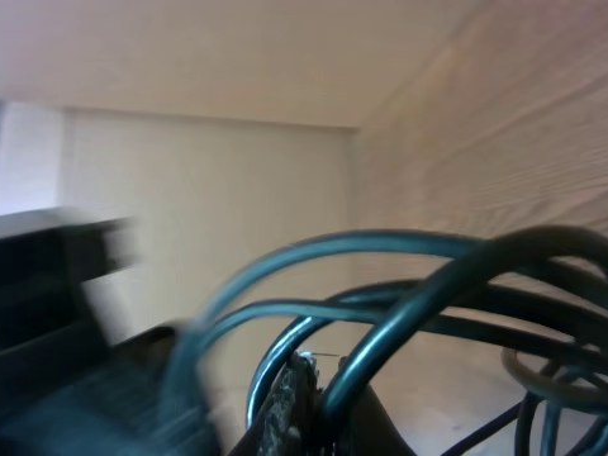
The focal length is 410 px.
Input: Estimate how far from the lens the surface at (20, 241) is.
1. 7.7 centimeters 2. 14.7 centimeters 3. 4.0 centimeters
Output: 2
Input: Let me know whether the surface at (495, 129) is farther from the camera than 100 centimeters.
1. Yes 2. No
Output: 2
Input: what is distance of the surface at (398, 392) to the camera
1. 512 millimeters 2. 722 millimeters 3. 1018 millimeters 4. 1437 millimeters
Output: 2
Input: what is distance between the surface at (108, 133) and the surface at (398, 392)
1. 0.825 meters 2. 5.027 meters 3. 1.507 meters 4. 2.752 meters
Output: 1
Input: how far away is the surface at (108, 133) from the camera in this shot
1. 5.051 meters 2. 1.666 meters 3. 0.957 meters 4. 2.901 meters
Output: 3
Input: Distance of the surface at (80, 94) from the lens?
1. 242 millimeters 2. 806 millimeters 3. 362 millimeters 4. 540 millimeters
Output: 2
